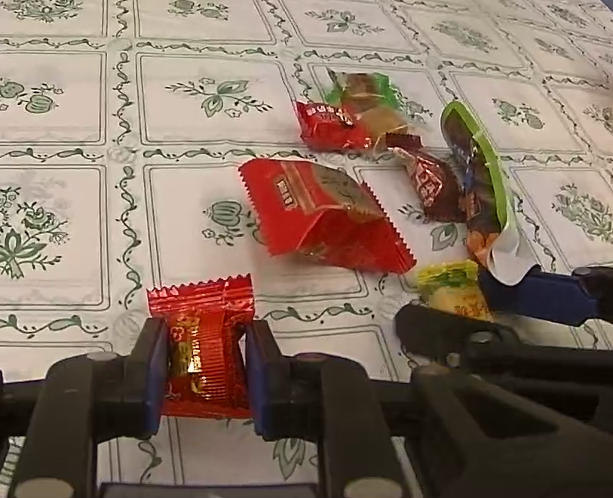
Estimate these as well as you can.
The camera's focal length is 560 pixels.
Query: Depth of the spot at pixel <110, 1> from the viewer? Reply in plain English.
Result: The distance between the lens and the spot at pixel <110, 1> is 30.8 centimeters.
Query: Which is closer to the camera if you compare the spot at pixel <408, 97> and the spot at pixel <19, 367>? Reply in plain English.
Result: Of the spot at pixel <408, 97> and the spot at pixel <19, 367>, nearest the camera position is the spot at pixel <19, 367>.
Query: How far apart are the spot at pixel <431, 102> and the spot at pixel <110, 1> in real space, point to point? Reply in plain English.
Result: The distance separating the spot at pixel <431, 102> and the spot at pixel <110, 1> is roughly 20.7 centimeters.
Query: depth of the spot at pixel <409, 84>
Reply in plain English.
Result: The camera sees the spot at pixel <409, 84> at a depth of 33.1 centimeters.
